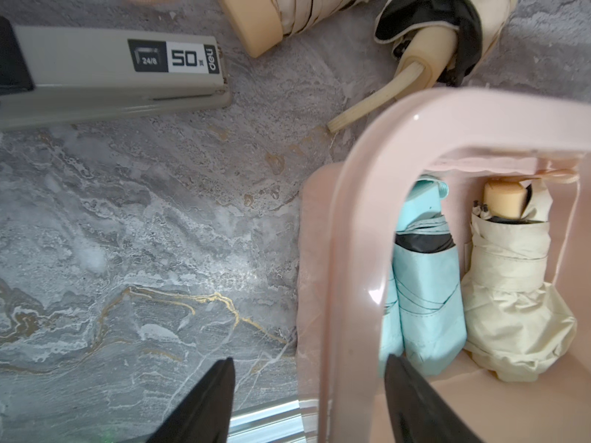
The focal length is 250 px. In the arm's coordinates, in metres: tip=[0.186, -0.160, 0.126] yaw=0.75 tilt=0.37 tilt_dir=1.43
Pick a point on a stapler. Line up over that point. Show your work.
Stapler: pixel (96, 69)
Where the gripper would land: (310, 367)
Gap right in the image ≈ -0.079 m
Gap up in the image ≈ 0.110 m
Image right, in the arm's axes = (cos(yaw), sin(yaw)) = (cos(0.75), sin(0.75)) = (0.732, 0.682)
Image up, in the arm's axes = (-sin(yaw), cos(yaw)) = (-0.682, 0.732)
Move = gap right · image right + gap up · image up = -0.079 · (0.732, 0.682) + 0.110 · (-0.682, 0.732) = (-0.133, 0.027) m
New position = tip + move = (0.186, -0.160) + (-0.133, 0.027) = (0.053, -0.133) m
Distance to move = √((-0.133)² + 0.027²) = 0.136 m
Already lined up (within 0.02 m)? 0.136 ≥ 0.02, so no
